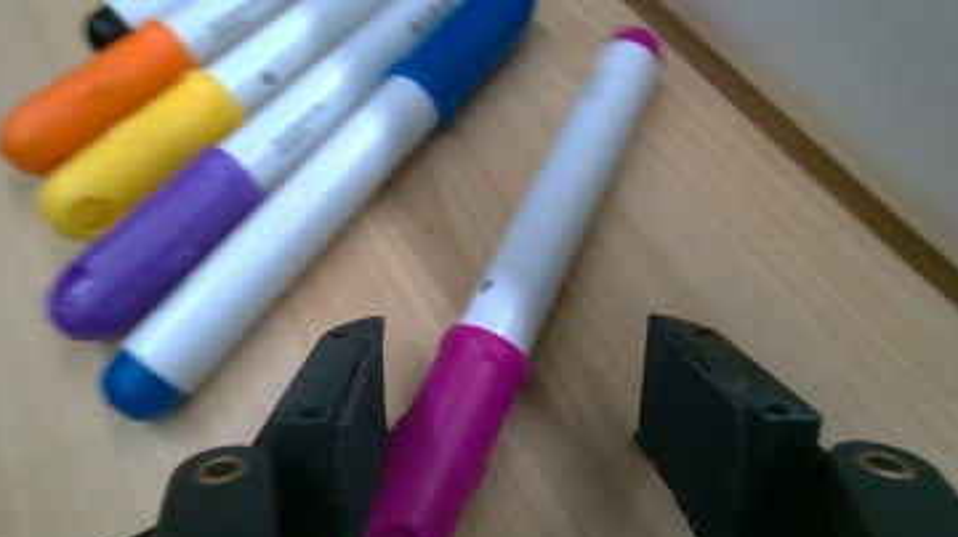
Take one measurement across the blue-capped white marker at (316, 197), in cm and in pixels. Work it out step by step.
True span ≈ 1.5 cm
Opposite edges: (293, 174), (344, 224)
Apparent span = √((344 − 293)² + (224 − 174)²) = 71 px
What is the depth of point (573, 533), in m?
0.10
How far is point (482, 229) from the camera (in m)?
0.13
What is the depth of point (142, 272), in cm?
11.3
